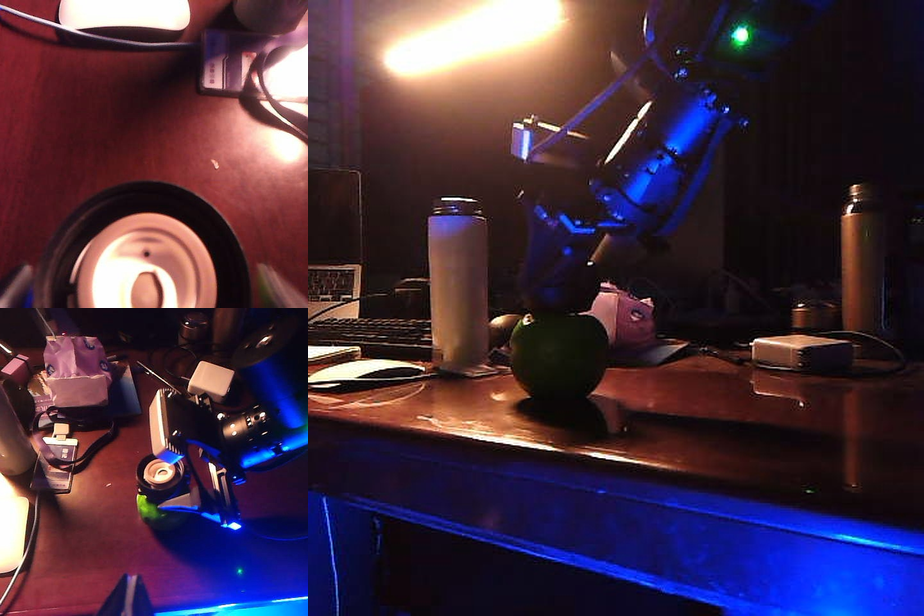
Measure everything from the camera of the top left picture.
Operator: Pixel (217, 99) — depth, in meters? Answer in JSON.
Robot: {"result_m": 0.237}
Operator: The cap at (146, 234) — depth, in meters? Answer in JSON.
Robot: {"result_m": 0.090}
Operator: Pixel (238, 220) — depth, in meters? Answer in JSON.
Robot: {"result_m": 0.199}
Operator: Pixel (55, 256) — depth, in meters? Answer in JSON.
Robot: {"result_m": 0.084}
